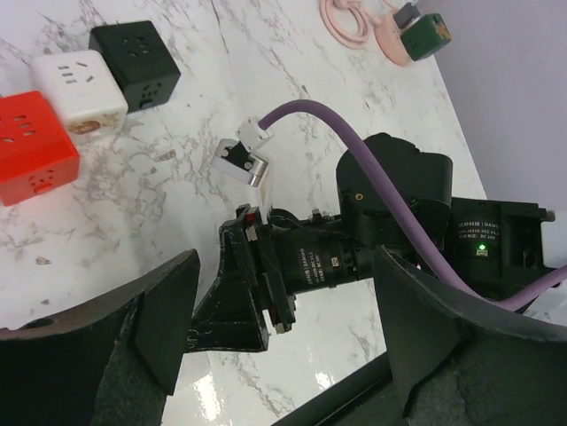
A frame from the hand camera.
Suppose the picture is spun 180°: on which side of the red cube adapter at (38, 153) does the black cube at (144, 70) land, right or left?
Left.

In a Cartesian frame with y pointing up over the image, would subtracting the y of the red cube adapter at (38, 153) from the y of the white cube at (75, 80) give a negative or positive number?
Positive.

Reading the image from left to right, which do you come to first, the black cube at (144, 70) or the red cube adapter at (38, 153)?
The red cube adapter.

